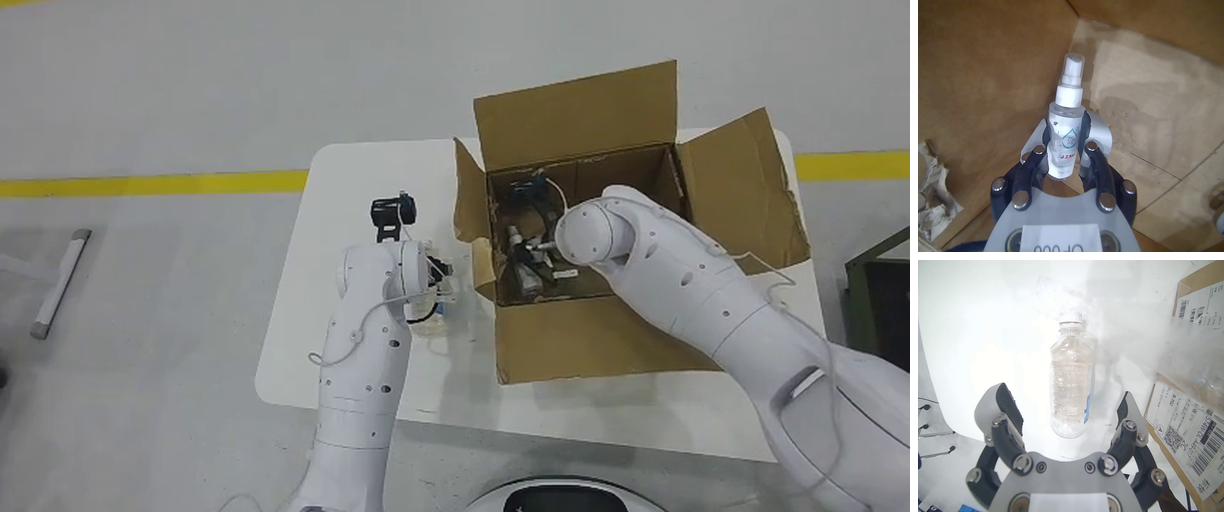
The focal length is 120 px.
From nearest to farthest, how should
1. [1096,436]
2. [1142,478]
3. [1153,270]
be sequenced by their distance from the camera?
[1142,478]
[1153,270]
[1096,436]

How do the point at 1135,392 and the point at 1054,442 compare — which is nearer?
the point at 1135,392

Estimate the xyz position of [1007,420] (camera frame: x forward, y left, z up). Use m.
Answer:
(0.083, 0.044, -0.025)

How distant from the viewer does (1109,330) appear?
0.173 m

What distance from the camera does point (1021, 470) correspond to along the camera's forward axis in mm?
54

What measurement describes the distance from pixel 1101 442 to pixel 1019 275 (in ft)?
1.132

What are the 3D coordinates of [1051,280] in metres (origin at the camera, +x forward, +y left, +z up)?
(0.157, 0.022, 0.154)

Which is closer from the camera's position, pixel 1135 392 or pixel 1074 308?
pixel 1074 308

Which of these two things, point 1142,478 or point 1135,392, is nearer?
point 1142,478

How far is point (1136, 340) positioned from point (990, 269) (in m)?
0.252

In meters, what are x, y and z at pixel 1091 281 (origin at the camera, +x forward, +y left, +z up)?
(0.153, -0.033, 0.148)

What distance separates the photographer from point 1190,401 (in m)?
0.121

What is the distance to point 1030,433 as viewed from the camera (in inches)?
10.86

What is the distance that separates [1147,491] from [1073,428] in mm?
124

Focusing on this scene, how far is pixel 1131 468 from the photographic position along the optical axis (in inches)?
10.75

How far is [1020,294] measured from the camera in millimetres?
169

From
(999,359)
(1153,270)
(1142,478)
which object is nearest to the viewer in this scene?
(1142,478)

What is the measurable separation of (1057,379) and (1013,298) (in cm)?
14.9

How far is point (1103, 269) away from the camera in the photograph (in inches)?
5.70

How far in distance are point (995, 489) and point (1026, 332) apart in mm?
201

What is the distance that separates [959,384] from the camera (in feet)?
0.821

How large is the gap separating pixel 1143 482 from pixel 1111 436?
0.660 ft

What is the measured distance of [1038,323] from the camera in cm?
18.2
